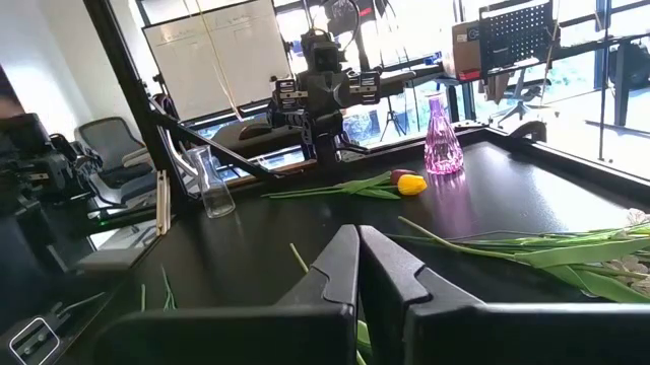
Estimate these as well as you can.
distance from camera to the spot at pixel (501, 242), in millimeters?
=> Approximately 360 millimetres
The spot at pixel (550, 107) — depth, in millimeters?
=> Approximately 3538 millimetres
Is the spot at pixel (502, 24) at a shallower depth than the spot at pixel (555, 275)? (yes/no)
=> No
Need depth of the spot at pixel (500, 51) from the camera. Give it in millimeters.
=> Approximately 2212 millimetres
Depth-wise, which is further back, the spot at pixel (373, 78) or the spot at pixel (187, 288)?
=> The spot at pixel (373, 78)
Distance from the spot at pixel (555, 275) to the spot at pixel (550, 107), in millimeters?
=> Approximately 3988 millimetres
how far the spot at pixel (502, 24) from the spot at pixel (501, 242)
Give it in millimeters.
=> Approximately 2298 millimetres
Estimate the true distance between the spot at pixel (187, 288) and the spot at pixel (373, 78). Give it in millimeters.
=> Approximately 451 millimetres
